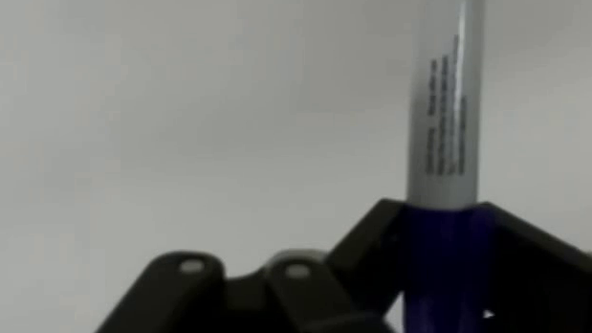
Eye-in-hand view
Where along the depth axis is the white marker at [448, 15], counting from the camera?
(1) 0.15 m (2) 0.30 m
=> (1)
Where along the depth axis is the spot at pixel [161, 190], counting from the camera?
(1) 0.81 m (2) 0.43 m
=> (2)
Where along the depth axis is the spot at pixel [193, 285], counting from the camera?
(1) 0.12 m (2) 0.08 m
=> (1)
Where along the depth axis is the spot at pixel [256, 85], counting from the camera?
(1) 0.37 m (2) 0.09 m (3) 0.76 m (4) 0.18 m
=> (1)
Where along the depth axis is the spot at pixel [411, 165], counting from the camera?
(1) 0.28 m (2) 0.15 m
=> (2)
